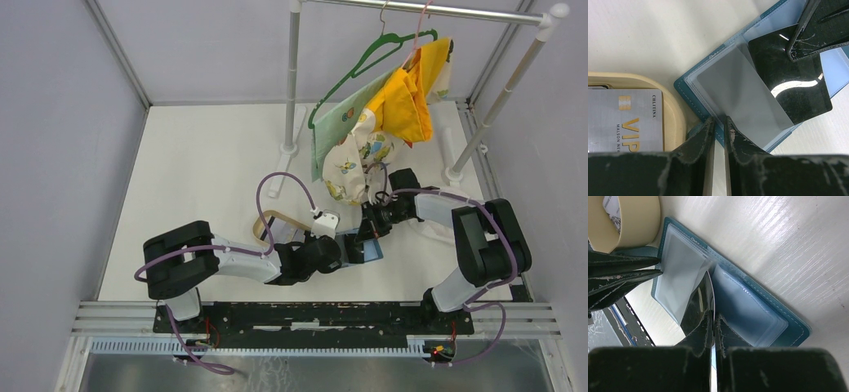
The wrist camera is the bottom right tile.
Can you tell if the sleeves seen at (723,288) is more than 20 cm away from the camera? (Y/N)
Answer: N
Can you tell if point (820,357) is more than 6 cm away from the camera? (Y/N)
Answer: N
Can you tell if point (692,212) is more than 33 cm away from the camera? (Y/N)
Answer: N
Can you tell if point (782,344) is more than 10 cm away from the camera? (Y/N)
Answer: Y
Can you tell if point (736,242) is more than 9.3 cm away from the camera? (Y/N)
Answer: Y
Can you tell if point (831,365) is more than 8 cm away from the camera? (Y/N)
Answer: N
